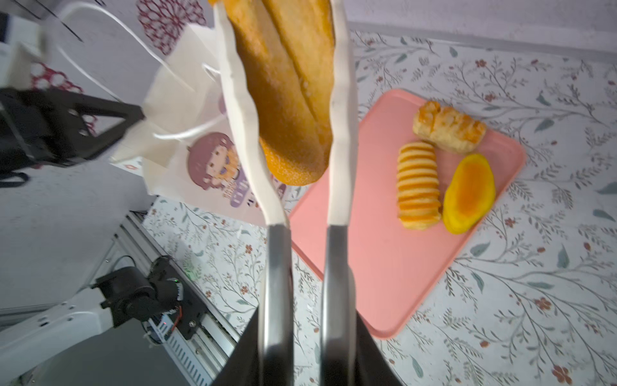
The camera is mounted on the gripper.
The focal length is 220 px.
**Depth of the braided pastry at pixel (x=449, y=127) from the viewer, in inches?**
14.3in

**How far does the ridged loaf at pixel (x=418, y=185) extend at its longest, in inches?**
5.7in

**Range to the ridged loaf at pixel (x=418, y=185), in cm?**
35.6cm

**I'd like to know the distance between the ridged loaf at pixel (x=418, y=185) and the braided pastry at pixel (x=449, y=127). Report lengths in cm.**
10.6cm

